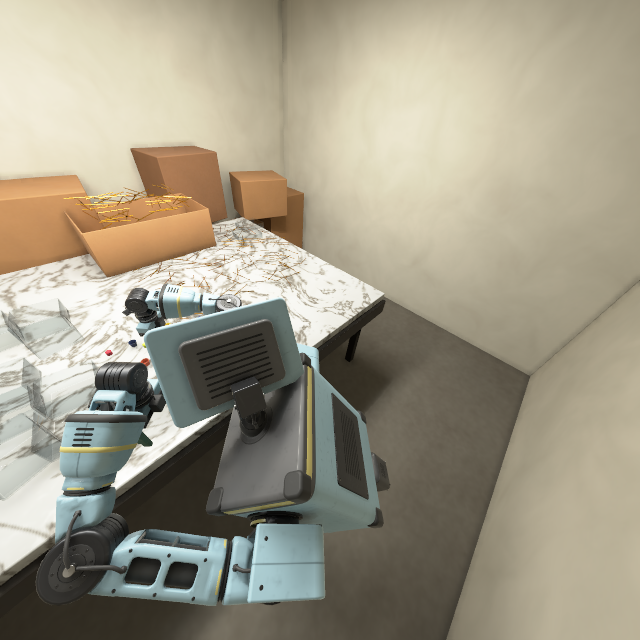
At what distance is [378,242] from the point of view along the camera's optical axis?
2726mm

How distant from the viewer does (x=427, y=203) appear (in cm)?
220.2

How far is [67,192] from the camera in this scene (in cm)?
159.2

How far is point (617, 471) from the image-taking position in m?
0.86

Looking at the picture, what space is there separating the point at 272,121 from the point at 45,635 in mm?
4045

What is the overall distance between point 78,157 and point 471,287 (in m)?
3.42

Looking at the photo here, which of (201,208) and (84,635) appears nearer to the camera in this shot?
(84,635)

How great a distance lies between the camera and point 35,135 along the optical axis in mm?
1669

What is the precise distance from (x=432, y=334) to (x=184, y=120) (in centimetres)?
314.4

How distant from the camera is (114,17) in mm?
1658

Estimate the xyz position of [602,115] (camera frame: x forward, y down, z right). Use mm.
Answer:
(1376, -1158, 1600)

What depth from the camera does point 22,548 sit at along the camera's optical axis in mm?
678

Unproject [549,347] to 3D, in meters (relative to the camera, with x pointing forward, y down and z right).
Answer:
(2.057, 0.233, 1.944)

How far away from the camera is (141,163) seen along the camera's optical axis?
2.06 metres

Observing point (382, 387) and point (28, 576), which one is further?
point (382, 387)

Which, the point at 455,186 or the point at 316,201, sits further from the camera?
the point at 316,201

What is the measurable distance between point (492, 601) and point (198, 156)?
3.33m

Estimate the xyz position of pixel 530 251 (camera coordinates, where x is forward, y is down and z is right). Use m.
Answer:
(1.859, -0.524, 1.611)

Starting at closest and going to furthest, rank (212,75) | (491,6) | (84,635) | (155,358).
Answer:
(155,358), (84,635), (491,6), (212,75)

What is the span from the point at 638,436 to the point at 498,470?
979mm

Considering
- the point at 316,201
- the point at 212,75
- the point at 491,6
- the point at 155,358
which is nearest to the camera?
the point at 155,358

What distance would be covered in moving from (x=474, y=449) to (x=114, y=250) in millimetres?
2784

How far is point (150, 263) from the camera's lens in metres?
1.75
